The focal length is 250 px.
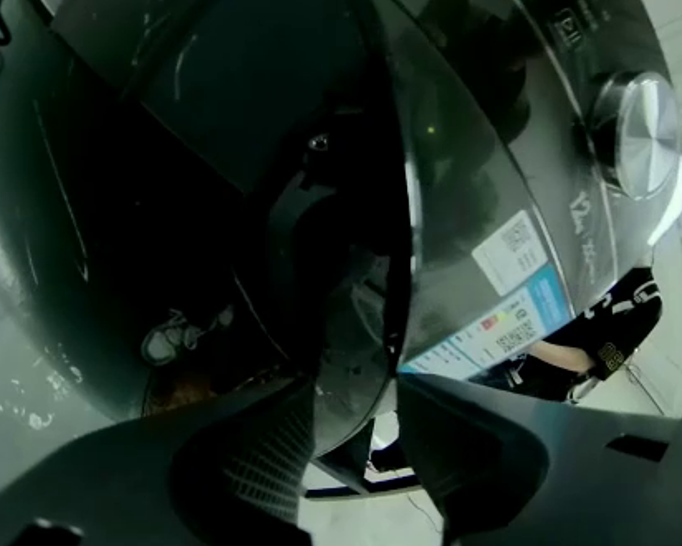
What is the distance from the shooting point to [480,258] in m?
0.111

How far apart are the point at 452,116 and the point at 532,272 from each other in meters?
0.091

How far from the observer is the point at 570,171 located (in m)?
0.084

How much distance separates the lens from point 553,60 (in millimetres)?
60

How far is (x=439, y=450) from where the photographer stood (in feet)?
0.222

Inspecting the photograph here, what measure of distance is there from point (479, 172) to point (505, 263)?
0.164 feet

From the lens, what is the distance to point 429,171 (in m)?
0.092

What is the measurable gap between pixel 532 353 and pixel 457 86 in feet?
2.667

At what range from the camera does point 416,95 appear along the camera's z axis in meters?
0.077

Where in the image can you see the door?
(316, 48)

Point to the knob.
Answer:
[643, 138]

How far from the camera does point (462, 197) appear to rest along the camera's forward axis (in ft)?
0.317

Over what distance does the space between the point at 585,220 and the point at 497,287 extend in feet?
0.198

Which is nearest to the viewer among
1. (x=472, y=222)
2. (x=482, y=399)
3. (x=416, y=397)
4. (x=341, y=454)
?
(x=482, y=399)

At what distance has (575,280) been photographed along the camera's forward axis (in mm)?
117

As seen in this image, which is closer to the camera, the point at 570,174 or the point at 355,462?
the point at 570,174

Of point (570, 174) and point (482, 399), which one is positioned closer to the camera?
point (482, 399)

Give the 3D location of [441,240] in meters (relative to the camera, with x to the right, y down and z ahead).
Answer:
(0.046, -0.014, 0.108)

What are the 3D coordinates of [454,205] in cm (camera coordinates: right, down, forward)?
(4.9, -2.9, 9.9)
